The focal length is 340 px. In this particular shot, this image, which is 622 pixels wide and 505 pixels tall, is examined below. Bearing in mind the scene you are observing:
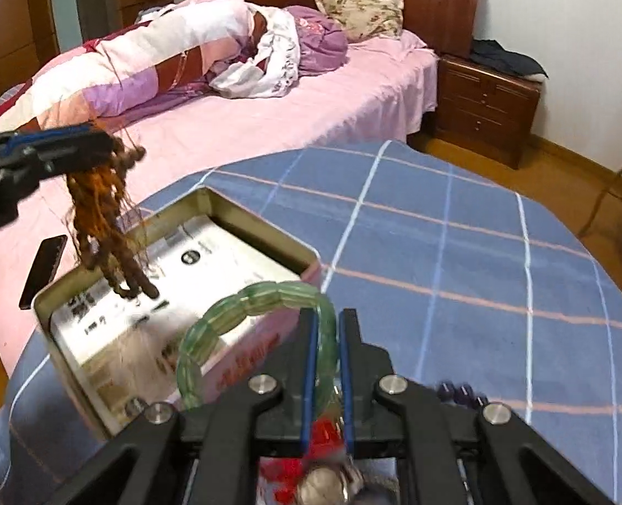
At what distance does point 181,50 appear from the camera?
804mm

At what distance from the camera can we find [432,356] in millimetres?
234

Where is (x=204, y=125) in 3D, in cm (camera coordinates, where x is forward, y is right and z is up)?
(81.2, -28.3, 32.8)

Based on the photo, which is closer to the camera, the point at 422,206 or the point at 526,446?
the point at 526,446

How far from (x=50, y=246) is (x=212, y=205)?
0.442 m

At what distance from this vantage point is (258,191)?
361 mm

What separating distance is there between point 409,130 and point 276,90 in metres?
0.613

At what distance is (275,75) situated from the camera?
36.75 inches

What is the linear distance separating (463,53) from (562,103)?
27.43 inches

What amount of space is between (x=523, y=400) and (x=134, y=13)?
3336 millimetres

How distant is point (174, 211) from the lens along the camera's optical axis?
29.3 centimetres

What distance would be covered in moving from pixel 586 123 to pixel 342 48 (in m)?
1.511

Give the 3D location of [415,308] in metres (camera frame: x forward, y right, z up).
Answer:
(0.263, 0.084, -0.046)

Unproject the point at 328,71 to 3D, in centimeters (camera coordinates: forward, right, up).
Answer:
(113.3, 5.9, 67.2)

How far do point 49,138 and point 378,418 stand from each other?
0.166 meters

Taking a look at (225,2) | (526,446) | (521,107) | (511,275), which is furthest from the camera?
(521,107)

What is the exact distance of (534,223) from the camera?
0.318 metres

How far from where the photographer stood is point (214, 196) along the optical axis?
1.003ft

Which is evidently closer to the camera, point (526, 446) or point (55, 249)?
point (526, 446)

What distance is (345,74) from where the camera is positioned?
1120 millimetres

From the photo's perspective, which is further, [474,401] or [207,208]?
[207,208]

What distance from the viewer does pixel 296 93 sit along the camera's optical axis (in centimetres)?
97.3

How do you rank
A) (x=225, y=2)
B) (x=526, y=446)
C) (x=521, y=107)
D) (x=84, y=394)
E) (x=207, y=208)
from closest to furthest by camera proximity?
(x=526, y=446)
(x=84, y=394)
(x=207, y=208)
(x=225, y=2)
(x=521, y=107)
